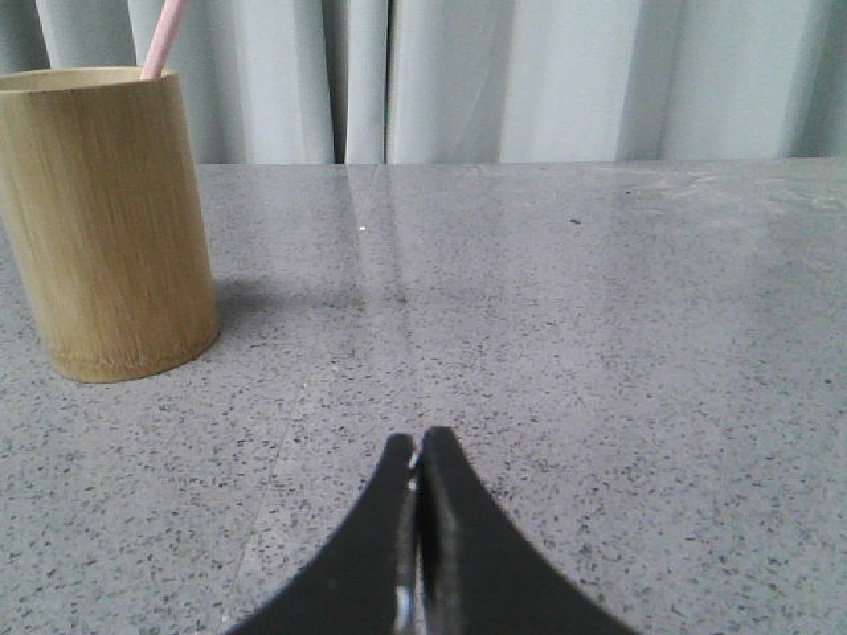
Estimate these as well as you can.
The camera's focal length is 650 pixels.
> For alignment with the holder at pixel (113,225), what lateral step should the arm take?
130 millimeters to the left
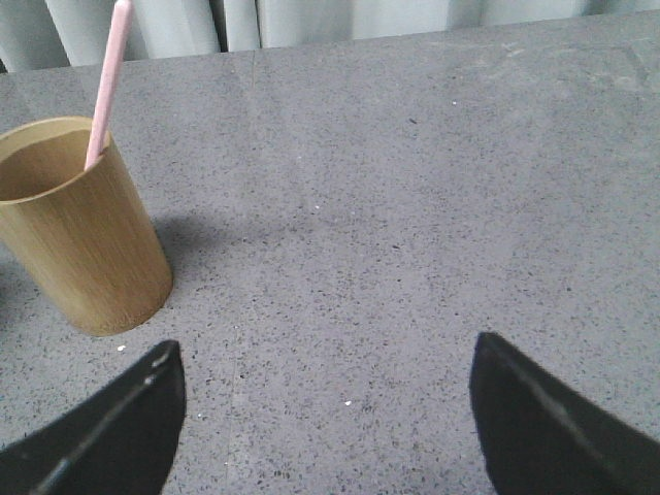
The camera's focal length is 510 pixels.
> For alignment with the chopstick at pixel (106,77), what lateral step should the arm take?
114 millimeters to the left
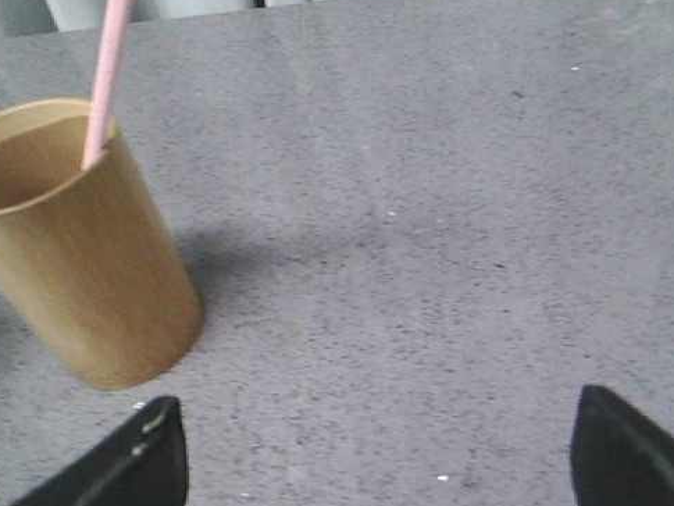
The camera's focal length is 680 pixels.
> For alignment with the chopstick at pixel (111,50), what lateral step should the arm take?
104 millimeters to the left
